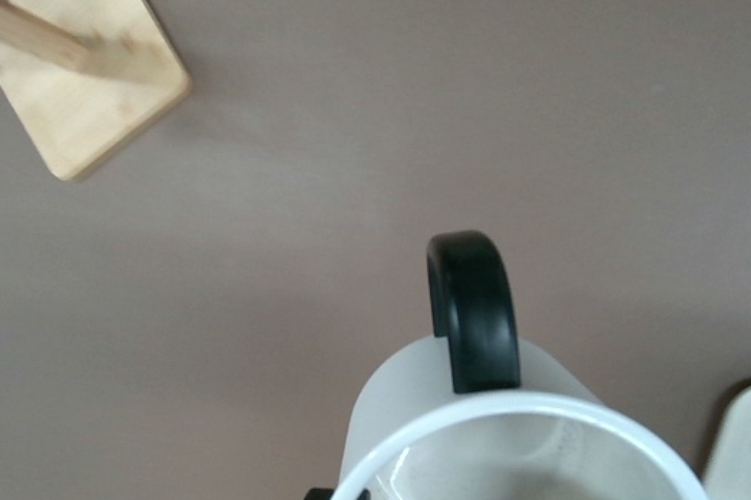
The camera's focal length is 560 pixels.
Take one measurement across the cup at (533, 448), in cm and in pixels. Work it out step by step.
Actual span ~ 7.9 cm
Opposite edges: (347, 441), (677, 454)
Apparent span = sqrt((677 - 347)**2 + (454 - 441)**2) = 330 px
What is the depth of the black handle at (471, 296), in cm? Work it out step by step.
Actual span ~ 4.0 cm
Opposite edges: (464, 233), (482, 391)
Apparent span = sqrt((482 - 464)**2 + (391 - 233)**2) = 159 px
Distance from the camera = focal length * actual span / apparent span = 560 * 4.0 / 159 = 14.1 cm
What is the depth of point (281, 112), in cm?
47.0
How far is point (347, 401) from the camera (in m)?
0.497
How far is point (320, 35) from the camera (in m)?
0.453
